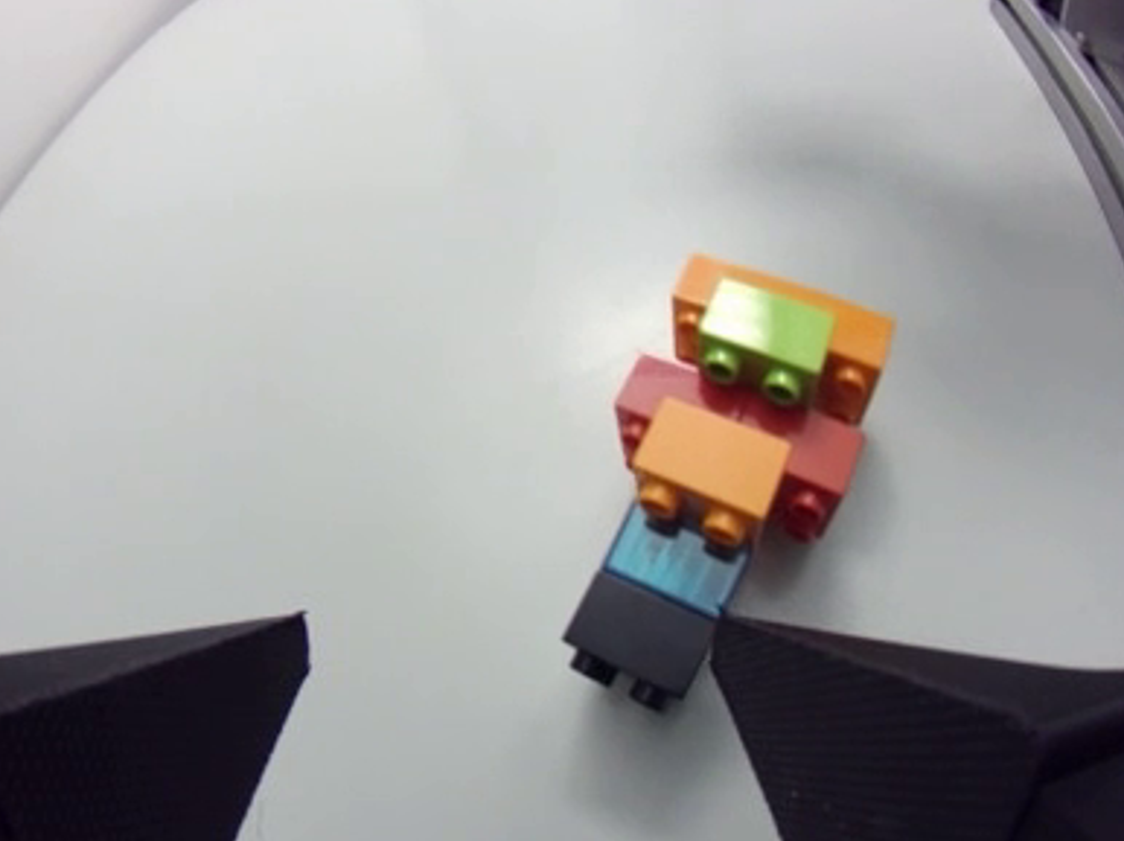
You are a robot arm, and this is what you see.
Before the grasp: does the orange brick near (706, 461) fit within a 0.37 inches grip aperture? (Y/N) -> N
